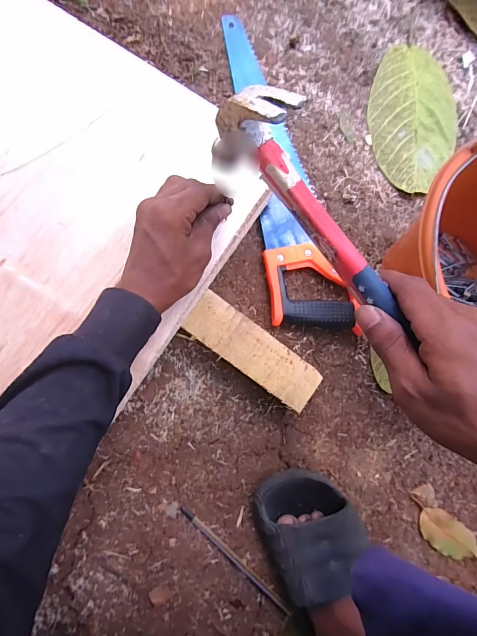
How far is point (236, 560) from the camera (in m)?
0.430
